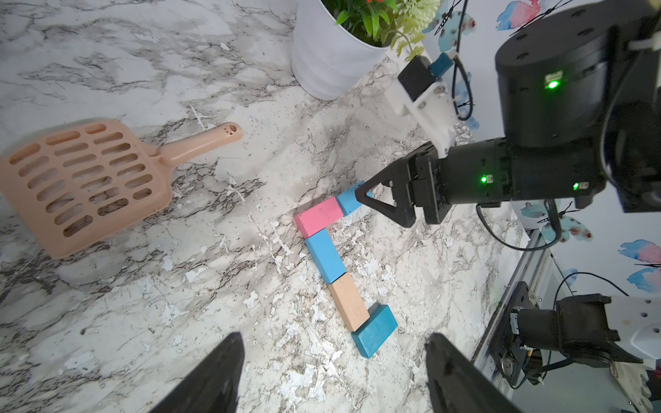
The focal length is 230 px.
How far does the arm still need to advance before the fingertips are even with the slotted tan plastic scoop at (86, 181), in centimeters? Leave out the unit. 11.7
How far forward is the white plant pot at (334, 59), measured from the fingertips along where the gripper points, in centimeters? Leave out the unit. 27.9
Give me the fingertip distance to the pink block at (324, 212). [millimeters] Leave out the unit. 210
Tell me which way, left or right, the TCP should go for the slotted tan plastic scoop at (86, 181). left
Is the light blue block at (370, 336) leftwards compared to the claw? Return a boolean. false
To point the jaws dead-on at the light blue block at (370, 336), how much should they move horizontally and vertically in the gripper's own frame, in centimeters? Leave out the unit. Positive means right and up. (4.5, -16.8)
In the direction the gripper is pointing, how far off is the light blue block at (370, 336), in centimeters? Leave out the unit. 12.5
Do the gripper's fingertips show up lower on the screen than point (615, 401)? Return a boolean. false
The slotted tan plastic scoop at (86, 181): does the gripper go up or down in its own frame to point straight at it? up
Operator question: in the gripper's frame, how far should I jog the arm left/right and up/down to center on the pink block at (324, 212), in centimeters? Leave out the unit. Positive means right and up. (-1.1, -5.0)
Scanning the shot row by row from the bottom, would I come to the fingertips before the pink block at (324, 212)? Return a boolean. true
